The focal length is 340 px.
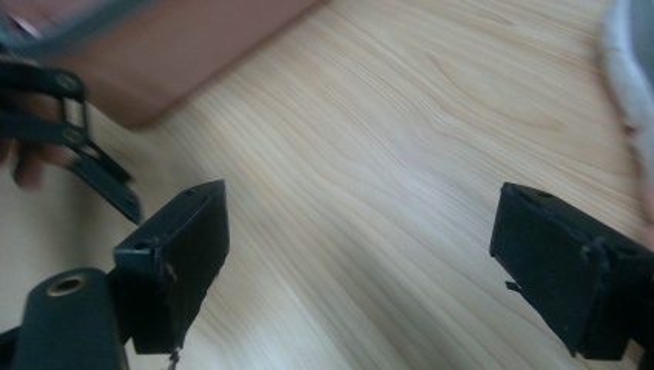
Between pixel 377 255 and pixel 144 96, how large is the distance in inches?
7.72

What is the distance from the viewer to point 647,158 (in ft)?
0.503

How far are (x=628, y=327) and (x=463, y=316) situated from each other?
8.9 centimetres

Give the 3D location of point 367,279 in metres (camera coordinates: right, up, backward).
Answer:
(0.021, -0.047, -0.166)

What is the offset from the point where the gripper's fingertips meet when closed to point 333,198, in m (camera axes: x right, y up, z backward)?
(-0.005, -0.001, -0.081)

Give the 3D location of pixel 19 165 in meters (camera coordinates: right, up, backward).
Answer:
(-0.131, 0.008, -0.142)

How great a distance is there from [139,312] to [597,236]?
0.092m

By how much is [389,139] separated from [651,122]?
0.122 metres

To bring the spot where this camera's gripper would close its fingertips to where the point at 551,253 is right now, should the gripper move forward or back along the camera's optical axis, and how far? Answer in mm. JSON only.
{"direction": "back", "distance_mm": 38}

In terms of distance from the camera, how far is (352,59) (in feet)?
0.819

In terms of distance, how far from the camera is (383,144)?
0.205 m

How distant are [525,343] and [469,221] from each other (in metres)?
0.058

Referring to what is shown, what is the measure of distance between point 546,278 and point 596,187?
0.122m

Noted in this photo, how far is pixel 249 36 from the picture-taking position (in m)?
0.263

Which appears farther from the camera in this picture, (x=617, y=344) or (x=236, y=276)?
(x=236, y=276)

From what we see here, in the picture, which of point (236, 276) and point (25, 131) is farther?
point (236, 276)

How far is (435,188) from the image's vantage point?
18.3 centimetres

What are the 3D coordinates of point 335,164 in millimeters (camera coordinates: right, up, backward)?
(6, 12, -205)

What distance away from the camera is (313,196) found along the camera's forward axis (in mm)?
197

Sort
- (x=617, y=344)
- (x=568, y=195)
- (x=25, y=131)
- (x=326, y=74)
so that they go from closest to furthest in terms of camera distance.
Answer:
1. (x=617, y=344)
2. (x=25, y=131)
3. (x=568, y=195)
4. (x=326, y=74)

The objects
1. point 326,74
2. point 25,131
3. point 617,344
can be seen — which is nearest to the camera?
point 617,344

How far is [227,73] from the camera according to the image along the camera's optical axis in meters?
0.272

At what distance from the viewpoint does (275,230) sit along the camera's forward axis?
0.628 feet

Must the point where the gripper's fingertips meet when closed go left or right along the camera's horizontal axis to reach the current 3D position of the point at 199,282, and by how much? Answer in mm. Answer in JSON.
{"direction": "left", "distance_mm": 39}

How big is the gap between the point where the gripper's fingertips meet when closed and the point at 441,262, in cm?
7.6

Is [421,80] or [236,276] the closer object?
[236,276]

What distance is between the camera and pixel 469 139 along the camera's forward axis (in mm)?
193
